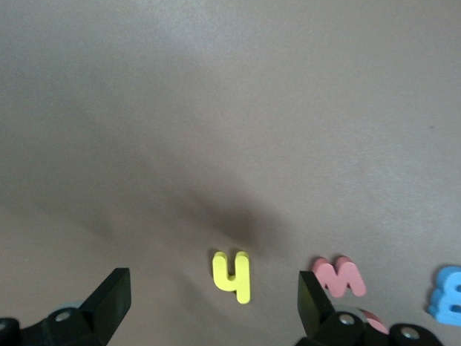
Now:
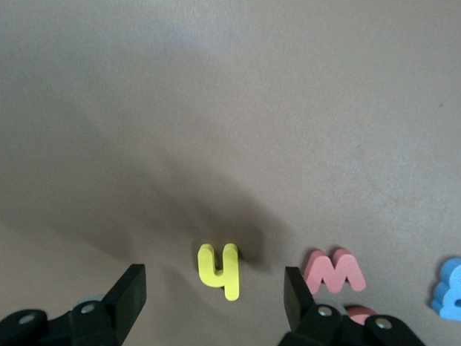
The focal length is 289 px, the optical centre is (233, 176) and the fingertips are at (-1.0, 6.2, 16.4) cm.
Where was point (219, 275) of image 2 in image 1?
[231, 280]
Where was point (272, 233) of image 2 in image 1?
[279, 242]
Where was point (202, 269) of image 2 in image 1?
[216, 275]
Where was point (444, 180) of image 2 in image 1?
[436, 194]
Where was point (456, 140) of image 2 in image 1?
[446, 159]
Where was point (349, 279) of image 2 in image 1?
[350, 285]
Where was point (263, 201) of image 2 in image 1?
[270, 213]
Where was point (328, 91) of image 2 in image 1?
[328, 114]
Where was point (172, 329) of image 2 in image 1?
[185, 331]
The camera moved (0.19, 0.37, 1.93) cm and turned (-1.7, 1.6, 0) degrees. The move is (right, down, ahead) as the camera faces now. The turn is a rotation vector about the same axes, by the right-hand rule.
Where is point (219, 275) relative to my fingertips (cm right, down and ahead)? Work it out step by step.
Match in image 1: (231, 280)
Lens distortion: small
Corrected for the turn = (231, 280) rotated by (1.7, -1.6, 0) degrees = (223, 270)
Shift in y = 270 - 275 = -5 px, too small to triangulate
Estimated depth ≈ 16.8 cm
Right of the camera = (x - centre x) · depth / focal length = (219 - 233) · 16.8 / 289 = -0.8 cm
Down from the camera = (y - centre y) · depth / focal length = (275 - 176) · 16.8 / 289 = 5.8 cm
From the fingertips = (right, down, depth) - fingertips = (-0.8, 5.8, 16.8) - (-1.0, 6.2, 16.4) = (0.2, -0.4, 0.4) cm
Between the fingers? yes
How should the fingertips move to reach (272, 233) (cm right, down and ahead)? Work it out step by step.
Match in image 1: (279, 242)
Lens distortion: small
Corrected for the turn = (279, 242) rotated by (1.7, -1.6, 0) degrees = (270, 233)
Shift in x = 270 - 272 = -2 px, too small to triangulate
Estimated depth ≈ 17.0 cm
Right of the camera = (x - centre x) · depth / focal length = (272 - 233) · 17.0 / 289 = 2.3 cm
Down from the camera = (y - centre y) · depth / focal length = (233 - 176) · 17.0 / 289 = 3.4 cm
From the fingertips = (right, down, depth) - fingertips = (2.3, 3.4, 17.0) - (-1.0, 6.2, 16.4) = (3.3, -2.8, 0.6) cm
Between the fingers? no
